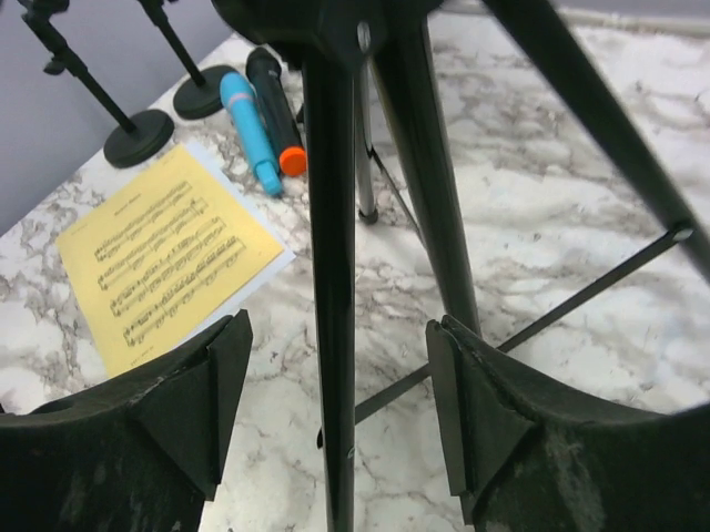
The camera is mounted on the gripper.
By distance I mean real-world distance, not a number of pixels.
The straight-line distance between the spot at (328,161) and the spot at (132,147) is 60.9 cm.
As the crow flies, the spot at (609,28) to the spot at (156,169) is 58.2 cm.
The spot at (174,75) sits 76.5 cm from the camera.
From the viewpoint of this photo, the spot at (609,28) is 47.6 cm away.
Looking at the spot at (132,147) and the spot at (361,426), the one further back is the spot at (132,147).
Of the spot at (156,169) and the spot at (328,161), the one nearer the lens is the spot at (328,161).
The spot at (225,397) is at a depth of 12.0 cm.
The segment joining the spot at (225,397) and the spot at (174,75) has a length of 80.3 cm.
